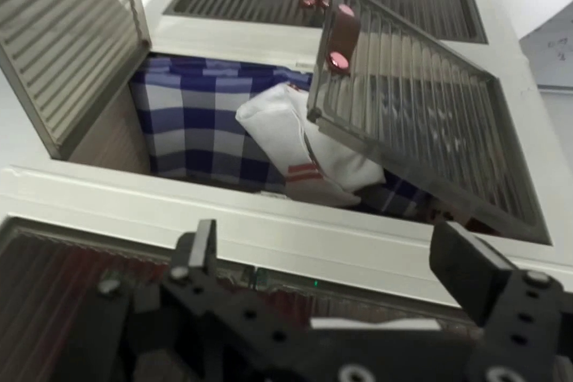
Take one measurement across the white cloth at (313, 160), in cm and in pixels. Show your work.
Physical size ≈ 18.1 cm
Opposite edges: (252, 99), (356, 203)
Apparent size = √((356 − 252)² + (203 − 99)²) = 147 px
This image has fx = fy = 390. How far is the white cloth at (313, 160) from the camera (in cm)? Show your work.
Depth = focal length × physical size ÷ apparent size = 390 × 18.1 ÷ 147 = 48.0 cm
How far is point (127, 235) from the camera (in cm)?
28.3
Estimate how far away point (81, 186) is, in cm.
31.6
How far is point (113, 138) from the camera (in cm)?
49.5
